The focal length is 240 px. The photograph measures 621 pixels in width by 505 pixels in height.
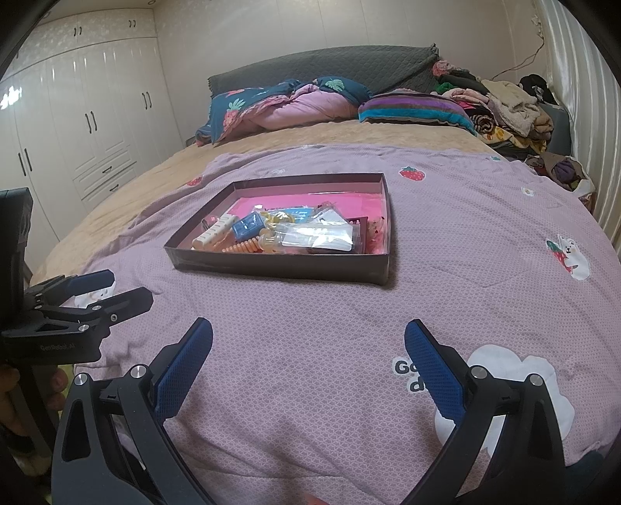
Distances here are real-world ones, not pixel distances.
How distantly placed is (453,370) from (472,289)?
0.604 feet

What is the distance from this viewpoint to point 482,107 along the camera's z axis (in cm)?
102.0

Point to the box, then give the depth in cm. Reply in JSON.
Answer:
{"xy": [280, 268], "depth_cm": 25.9}

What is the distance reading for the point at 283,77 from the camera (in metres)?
1.682

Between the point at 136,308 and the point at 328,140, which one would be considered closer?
the point at 136,308

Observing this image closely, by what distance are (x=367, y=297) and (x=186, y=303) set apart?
0.695 feet

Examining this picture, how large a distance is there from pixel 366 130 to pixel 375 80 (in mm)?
1147

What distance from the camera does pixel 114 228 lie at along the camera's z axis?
1.835 ft

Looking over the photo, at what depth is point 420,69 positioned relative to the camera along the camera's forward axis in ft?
4.440

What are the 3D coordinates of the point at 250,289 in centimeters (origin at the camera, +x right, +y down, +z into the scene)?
(-6.5, 3.9, 26.2)

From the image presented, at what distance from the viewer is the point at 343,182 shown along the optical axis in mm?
413

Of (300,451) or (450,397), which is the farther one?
(300,451)

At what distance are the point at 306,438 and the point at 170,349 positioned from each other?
122 millimetres

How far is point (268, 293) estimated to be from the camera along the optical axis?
0.252 meters

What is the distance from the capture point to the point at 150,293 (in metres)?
0.146

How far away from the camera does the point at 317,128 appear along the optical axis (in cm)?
108.1

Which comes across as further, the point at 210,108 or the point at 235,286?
the point at 210,108

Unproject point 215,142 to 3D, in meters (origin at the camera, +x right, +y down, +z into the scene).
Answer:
(-0.571, -0.698, 1.277)
